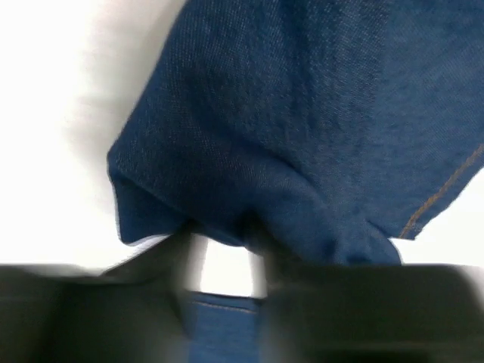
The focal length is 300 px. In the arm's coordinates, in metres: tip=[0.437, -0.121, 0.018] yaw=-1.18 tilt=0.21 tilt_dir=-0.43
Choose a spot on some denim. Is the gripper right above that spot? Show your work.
Denim: pixel (327, 117)
Going straight down, the gripper lands at: (225, 217)
Gap right in the image ≈ 0.041 m
Gap up in the image ≈ 0.055 m
Image right, in the arm's axes = (cos(yaw), sin(yaw)) = (cos(-1.18), sin(-1.18)) = (0.381, -0.925)
Image up, in the arm's axes = (-sin(yaw), cos(yaw)) = (0.925, 0.381)
Move = gap right × image right + gap up × image up = 0.041 × (0.381, -0.925) + 0.055 × (0.925, 0.381) = (0.066, -0.017) m
Goal = tip + move = (0.437, -0.121) + (0.066, -0.017) = (0.503, -0.138) m
Distance to move = √(0.066² + (-0.017)²) = 0.068 m
Lined up (within 0.02 m)? 0.068 ≥ 0.02, so no
